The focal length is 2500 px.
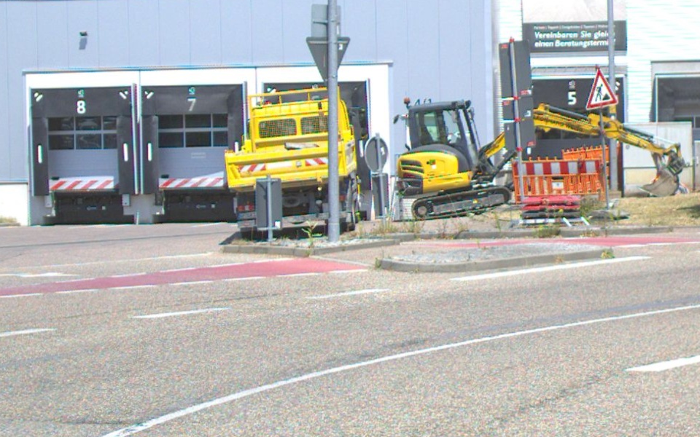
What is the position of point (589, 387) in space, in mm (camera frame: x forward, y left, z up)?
(16165, -1550, -1082)

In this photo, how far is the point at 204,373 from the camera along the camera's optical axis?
17231 millimetres

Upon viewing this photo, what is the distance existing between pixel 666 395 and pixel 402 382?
6.03ft

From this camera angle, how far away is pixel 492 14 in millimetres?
79339

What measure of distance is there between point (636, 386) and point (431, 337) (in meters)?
4.13

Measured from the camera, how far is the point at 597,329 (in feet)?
69.1

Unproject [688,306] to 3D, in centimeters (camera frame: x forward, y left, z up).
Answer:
(2329, -316, -82)

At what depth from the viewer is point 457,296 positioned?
25.1 metres

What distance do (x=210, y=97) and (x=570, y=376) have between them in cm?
6347

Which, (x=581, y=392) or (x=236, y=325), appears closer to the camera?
(x=581, y=392)

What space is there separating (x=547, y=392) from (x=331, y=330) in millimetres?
5194

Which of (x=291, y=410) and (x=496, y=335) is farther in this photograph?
(x=496, y=335)

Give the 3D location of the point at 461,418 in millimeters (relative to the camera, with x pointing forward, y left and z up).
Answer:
(14281, -640, -1136)

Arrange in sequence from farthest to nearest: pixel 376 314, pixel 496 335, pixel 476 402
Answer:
pixel 376 314, pixel 496 335, pixel 476 402

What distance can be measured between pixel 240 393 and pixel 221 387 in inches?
21.6

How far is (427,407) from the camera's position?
587 inches

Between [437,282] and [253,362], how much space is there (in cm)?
896

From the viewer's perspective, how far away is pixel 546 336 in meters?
20.3

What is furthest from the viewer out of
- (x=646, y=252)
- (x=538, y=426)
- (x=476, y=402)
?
(x=646, y=252)

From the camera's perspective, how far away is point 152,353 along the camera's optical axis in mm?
18538

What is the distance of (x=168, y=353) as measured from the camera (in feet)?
60.9

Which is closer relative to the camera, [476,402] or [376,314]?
[476,402]

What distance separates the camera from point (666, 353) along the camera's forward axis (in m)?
18.5
